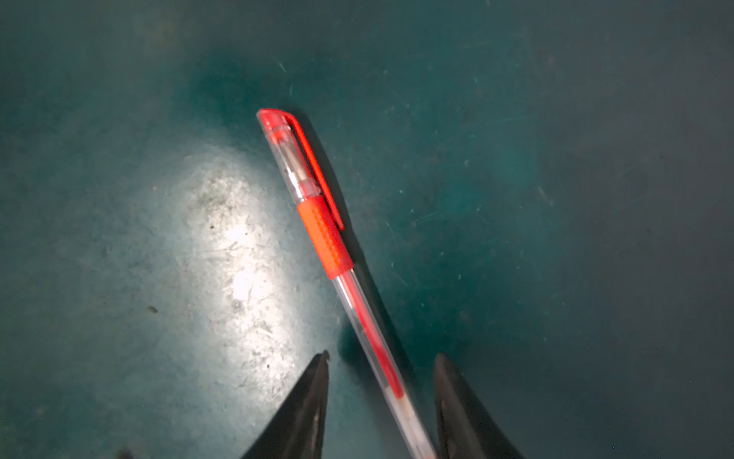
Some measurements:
Operator: Tell me the distance from the viewpoint to pixel (x=394, y=104). (Unit: m) Tell me briefly.
Robot: The camera is 0.107m from pixel (x=394, y=104).
Operator: Tell me the distance from the viewpoint to pixel (x=283, y=144). (Unit: m) Tell me briefly.
Robot: The camera is 0.101m from pixel (x=283, y=144).
Operator: Tell me the distance from the viewpoint to pixel (x=344, y=420). (Unit: m) Tell me briefly.
Robot: The camera is 0.110m from pixel (x=344, y=420).
Operator: Tell me the distance from the viewpoint to pixel (x=424, y=201). (Unit: m) Tell me briefly.
Robot: The camera is 0.107m from pixel (x=424, y=201).
